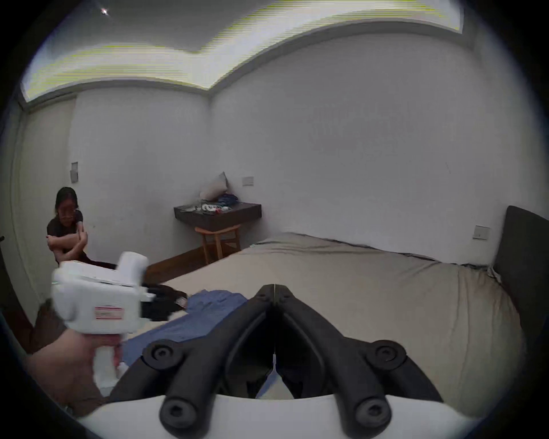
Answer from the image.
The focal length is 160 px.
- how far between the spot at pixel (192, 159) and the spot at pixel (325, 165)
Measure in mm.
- 1652 mm or so.
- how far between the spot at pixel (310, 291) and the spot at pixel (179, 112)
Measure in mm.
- 2380 mm or so.
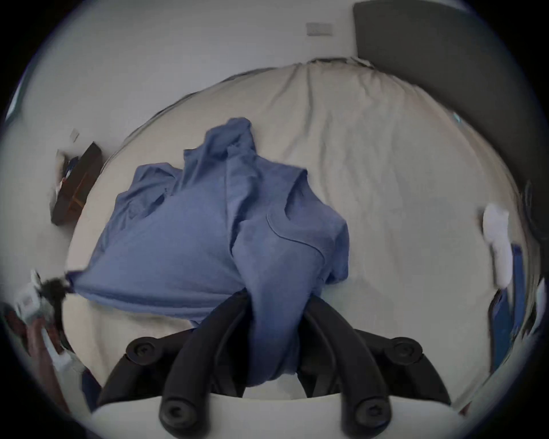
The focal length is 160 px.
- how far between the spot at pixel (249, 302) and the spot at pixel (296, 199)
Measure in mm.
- 126 mm or so.
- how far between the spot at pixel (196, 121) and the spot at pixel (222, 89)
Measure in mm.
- 369 mm or so.
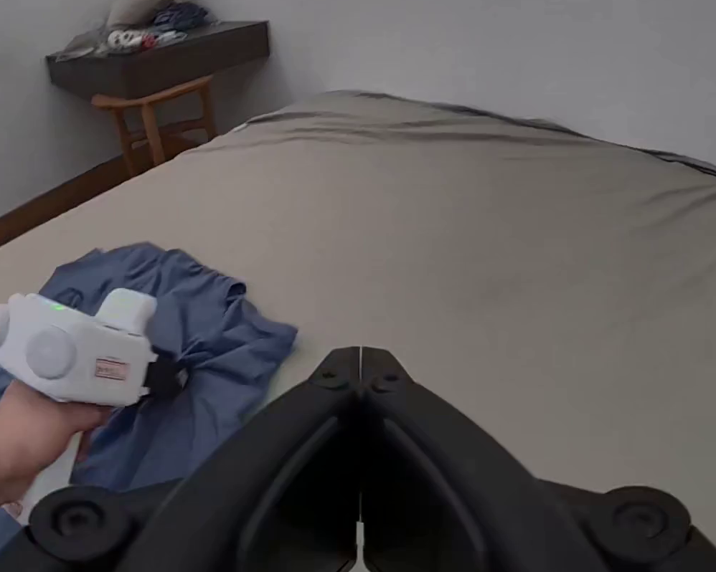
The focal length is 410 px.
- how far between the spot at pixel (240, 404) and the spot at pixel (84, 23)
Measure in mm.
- 1970 mm or so.
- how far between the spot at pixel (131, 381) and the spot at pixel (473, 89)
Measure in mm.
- 1096 mm or so.
